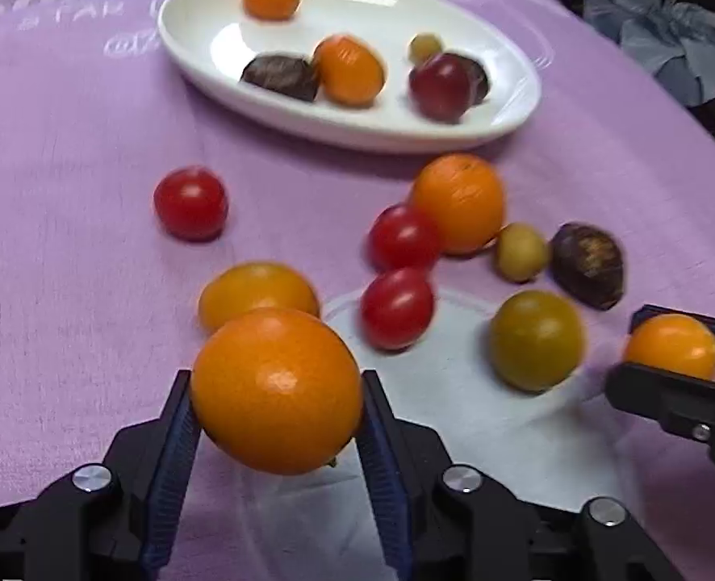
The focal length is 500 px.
the spot at pixel (271, 347)-the spot at pixel (252, 181) closer to camera:
the spot at pixel (271, 347)
additional distance the spot at pixel (527, 147) beyond the spot at pixel (438, 182):
95 millimetres
closest to lens, the spot at pixel (526, 343) or the spot at pixel (60, 6):
the spot at pixel (526, 343)
depth at the spot at pixel (346, 26):
352 millimetres
